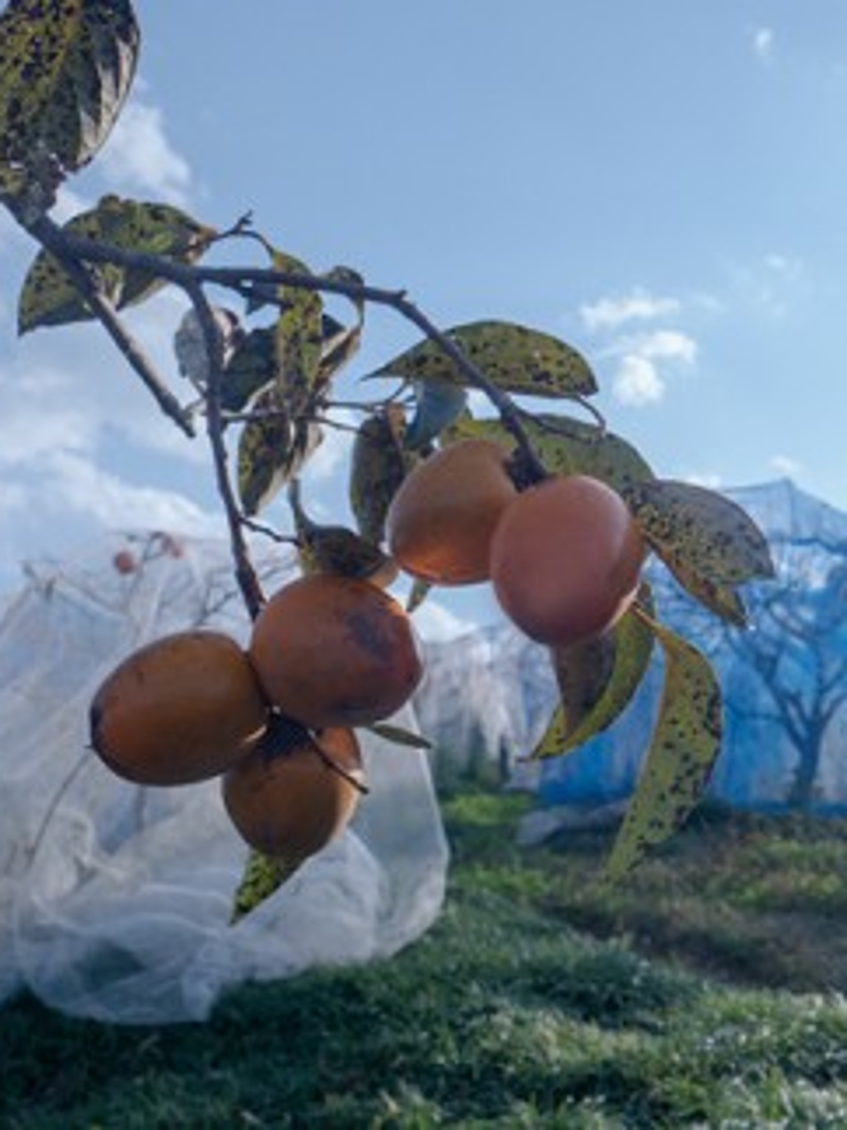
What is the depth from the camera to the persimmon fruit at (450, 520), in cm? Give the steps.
Edge pixels: (456, 440), (456, 586)
Actual size across the line of sight ~ 5.1 cm
Apparent size = 586 - 440 = 146 px
Focal length ~ 1540 px
Depth = focal length * actual size / apparent size = 1540 * 5.1 / 146 = 53.8 cm
